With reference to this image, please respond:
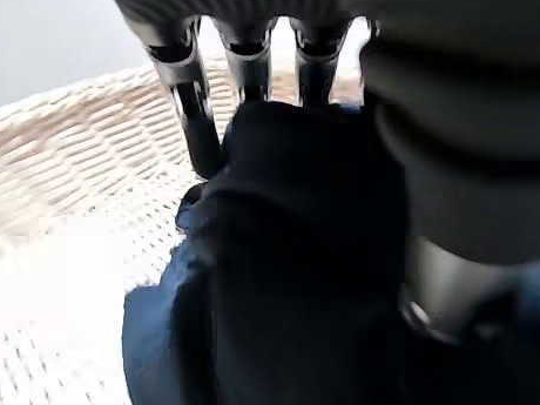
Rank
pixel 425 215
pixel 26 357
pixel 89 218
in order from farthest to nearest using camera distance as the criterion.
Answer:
pixel 89 218, pixel 26 357, pixel 425 215

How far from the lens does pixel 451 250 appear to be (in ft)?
0.226

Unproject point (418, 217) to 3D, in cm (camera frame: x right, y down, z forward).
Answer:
(2.8, 0.3, 7.1)

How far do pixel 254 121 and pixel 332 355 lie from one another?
3.19 inches

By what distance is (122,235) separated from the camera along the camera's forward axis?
0.815ft

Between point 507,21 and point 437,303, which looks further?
point 437,303

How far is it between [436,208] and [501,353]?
2.01 inches

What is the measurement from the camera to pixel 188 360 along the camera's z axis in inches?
3.83

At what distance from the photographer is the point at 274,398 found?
0.084 metres

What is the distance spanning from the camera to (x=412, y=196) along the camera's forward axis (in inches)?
2.72

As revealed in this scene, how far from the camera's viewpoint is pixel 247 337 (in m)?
0.091

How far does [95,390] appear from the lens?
169 mm

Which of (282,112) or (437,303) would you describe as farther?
(282,112)

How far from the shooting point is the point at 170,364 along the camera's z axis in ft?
0.325

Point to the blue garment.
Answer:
(153, 356)

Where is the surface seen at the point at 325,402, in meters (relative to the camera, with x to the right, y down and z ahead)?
(0.013, 0.047, 0.082)

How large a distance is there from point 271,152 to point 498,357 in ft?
0.278

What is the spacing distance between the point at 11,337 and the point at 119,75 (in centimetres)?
19.1
